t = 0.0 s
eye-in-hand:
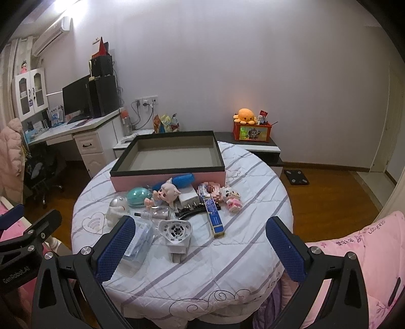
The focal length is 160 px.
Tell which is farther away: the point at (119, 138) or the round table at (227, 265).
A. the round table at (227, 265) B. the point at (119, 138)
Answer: B
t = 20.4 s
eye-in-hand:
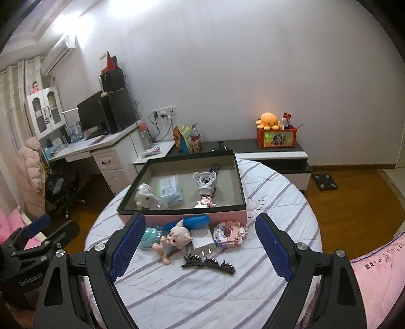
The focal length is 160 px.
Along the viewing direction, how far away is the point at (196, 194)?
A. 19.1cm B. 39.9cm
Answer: B
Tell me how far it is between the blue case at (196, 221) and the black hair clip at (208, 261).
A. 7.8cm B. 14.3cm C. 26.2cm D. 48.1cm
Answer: A
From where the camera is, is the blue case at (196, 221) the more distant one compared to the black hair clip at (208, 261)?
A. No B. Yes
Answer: B
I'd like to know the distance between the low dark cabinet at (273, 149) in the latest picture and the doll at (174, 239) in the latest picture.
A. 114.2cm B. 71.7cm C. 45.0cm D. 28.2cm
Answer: A
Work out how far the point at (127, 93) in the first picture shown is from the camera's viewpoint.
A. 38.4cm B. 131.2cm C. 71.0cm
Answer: B
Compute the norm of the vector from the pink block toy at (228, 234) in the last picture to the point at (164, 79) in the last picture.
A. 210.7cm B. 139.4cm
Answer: B
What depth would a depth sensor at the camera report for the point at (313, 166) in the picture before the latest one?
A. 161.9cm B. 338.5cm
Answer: A
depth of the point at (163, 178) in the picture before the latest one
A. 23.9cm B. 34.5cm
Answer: B
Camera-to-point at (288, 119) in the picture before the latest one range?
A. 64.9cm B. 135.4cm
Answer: B
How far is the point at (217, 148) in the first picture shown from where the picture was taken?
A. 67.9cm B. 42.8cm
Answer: B
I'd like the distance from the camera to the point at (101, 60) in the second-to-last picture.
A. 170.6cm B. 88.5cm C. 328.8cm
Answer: B
